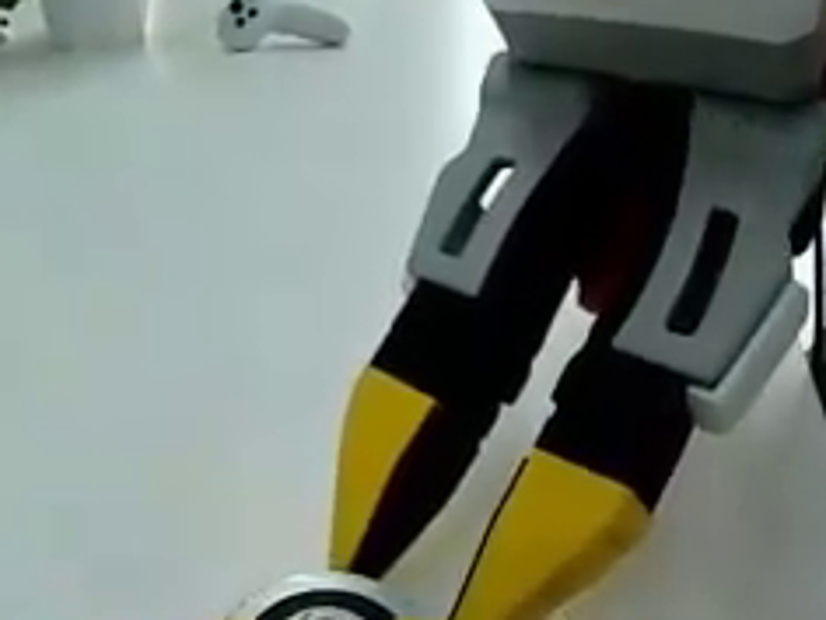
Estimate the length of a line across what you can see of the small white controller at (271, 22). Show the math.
Physical size ≈ 12.2 cm
Edges: (218, 22), (344, 22)
Size in pixels = 344 - 218 = 126 px
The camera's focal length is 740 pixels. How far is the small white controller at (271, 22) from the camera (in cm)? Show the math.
Depth = focal length × physical size / size in pixels = 740 × 12.2 / 126 = 71.7 cm
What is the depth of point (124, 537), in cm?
16.8
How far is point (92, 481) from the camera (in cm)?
18.4
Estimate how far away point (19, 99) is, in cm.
56.0
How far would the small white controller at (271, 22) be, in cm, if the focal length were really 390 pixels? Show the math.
Depth = focal length × physical size / size in pixels = 390 × 12.2 / 126 = 37.8 cm
